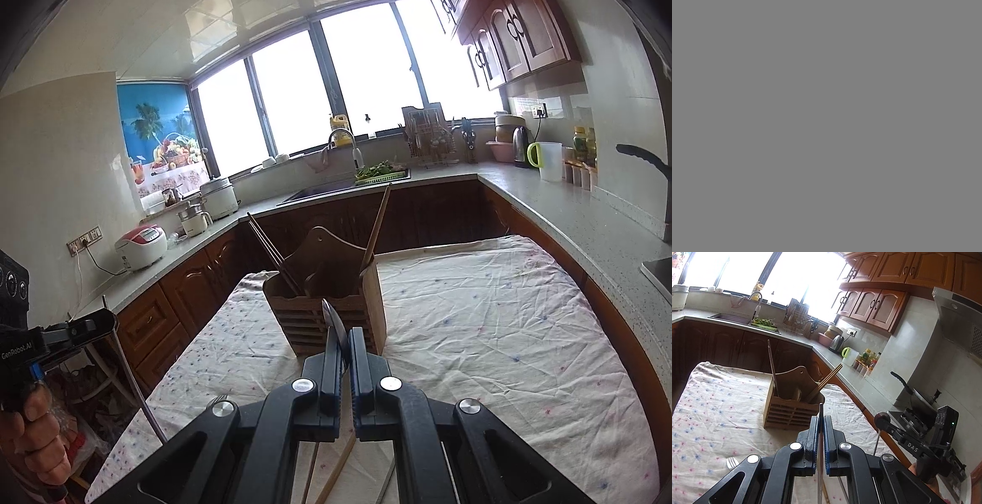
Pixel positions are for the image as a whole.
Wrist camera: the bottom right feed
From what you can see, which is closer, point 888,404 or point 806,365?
point 888,404

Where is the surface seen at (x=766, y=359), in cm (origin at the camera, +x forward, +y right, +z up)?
(128.8, -60.6, 19.7)

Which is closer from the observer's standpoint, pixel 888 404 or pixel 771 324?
pixel 888 404

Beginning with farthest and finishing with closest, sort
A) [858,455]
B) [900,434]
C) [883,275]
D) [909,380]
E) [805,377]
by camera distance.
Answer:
[883,275] > [909,380] > [805,377] > [900,434] > [858,455]

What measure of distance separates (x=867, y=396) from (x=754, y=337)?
108.5cm

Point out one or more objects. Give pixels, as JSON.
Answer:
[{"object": "metal utensil", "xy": [820, 461]}]

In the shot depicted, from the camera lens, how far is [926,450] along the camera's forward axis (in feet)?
0.470

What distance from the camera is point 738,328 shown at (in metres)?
1.001

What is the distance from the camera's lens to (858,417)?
64.3cm

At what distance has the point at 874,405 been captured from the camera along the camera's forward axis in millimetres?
743

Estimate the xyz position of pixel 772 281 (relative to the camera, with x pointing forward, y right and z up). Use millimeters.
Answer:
(1466, -716, 1340)

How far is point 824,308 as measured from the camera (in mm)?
1979

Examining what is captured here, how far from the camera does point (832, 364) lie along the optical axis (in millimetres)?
1113

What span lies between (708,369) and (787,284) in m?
1.739

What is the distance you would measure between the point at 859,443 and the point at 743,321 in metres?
1.671

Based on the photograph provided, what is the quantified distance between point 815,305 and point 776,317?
0.683 meters

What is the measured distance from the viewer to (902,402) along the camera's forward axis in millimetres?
923

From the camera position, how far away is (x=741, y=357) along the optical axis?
116.2cm
